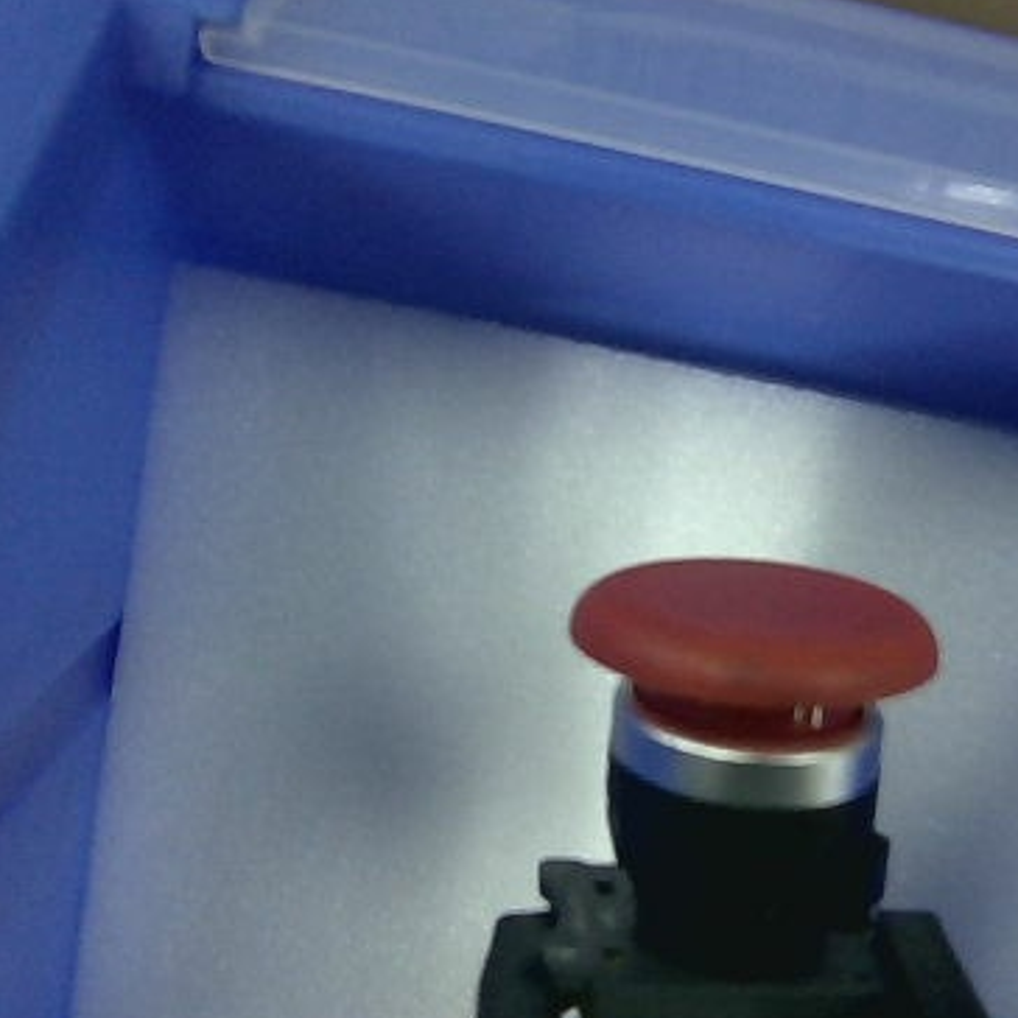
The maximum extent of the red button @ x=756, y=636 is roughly 4 cm.
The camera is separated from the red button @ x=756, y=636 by 13 cm.
